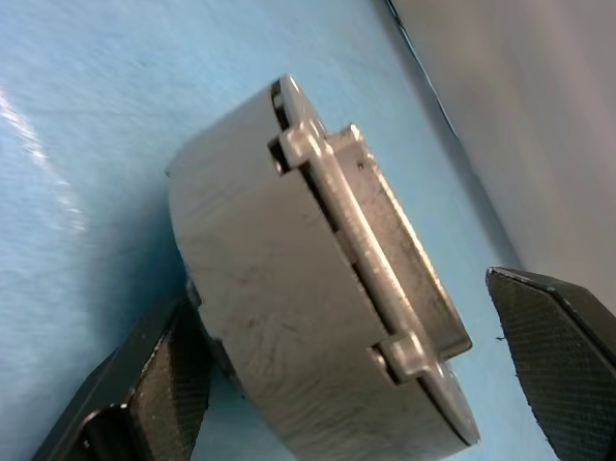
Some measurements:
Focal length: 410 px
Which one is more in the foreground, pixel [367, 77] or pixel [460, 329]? pixel [460, 329]
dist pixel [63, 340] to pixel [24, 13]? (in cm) 8.1
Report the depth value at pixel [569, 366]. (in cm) 7.1
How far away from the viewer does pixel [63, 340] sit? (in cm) 8.0
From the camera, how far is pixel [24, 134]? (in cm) 9.0
